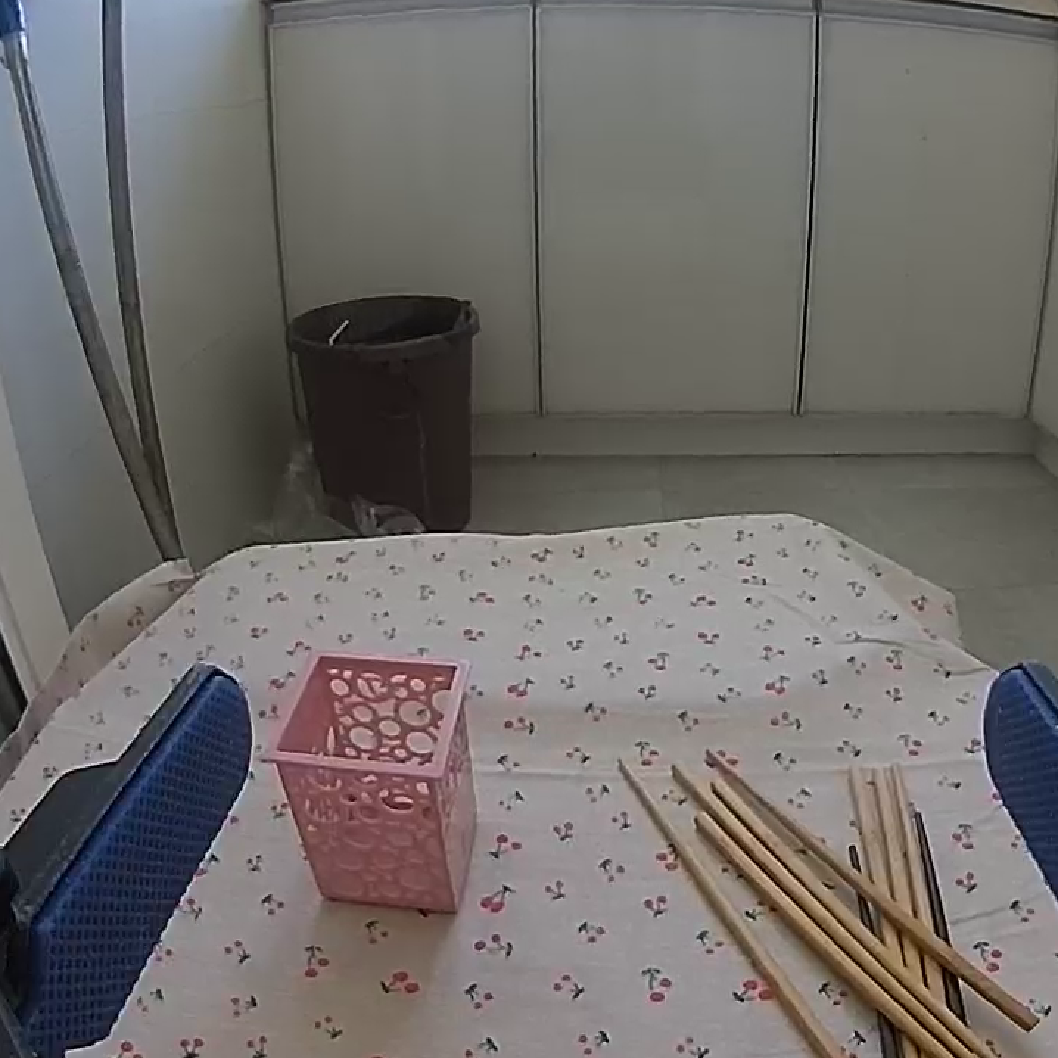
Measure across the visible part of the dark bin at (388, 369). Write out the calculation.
Physical size ~ 22.0 cm
Edge pixels: (305, 408), (470, 415)
Size in pixels = sqrt((470 - 305)**2 + (415 - 408)**2) = 165 px
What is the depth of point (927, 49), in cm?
121.8
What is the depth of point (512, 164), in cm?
127.8
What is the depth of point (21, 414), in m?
0.644
